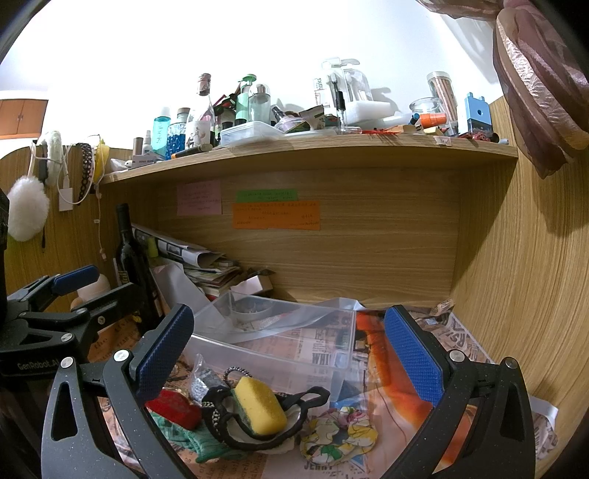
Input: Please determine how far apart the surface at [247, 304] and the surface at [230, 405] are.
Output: Looks like 0.277 metres.
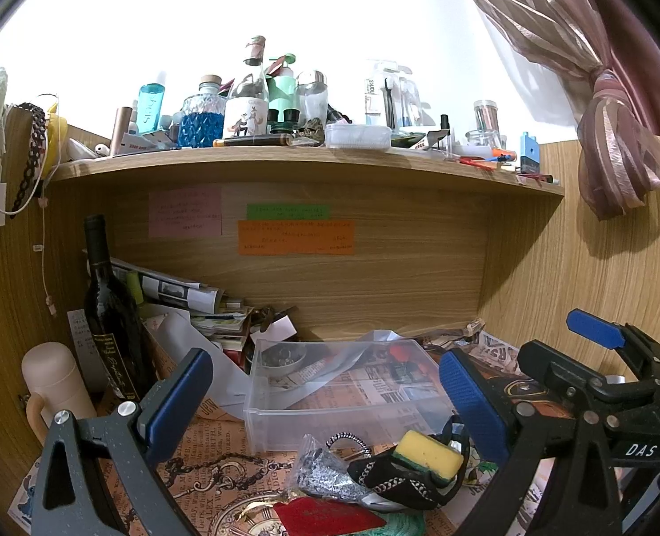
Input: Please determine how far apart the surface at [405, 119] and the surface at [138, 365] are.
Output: Looks like 0.560 metres.
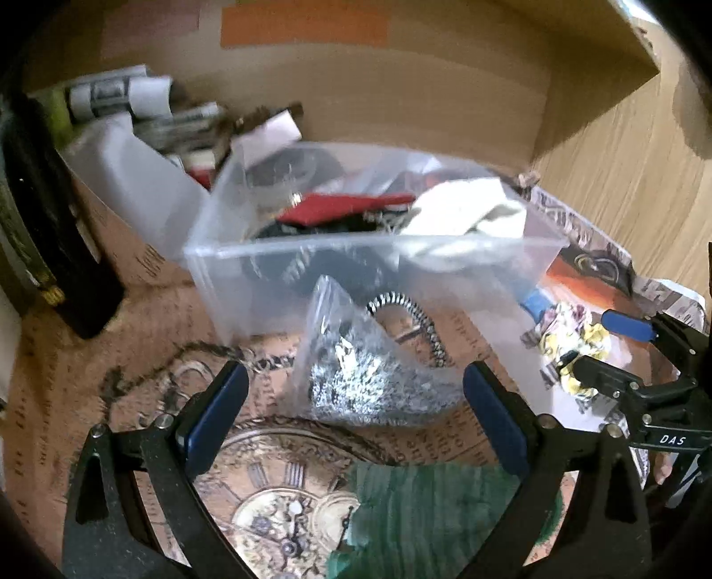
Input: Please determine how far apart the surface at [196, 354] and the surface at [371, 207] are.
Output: Looks like 0.145 metres.
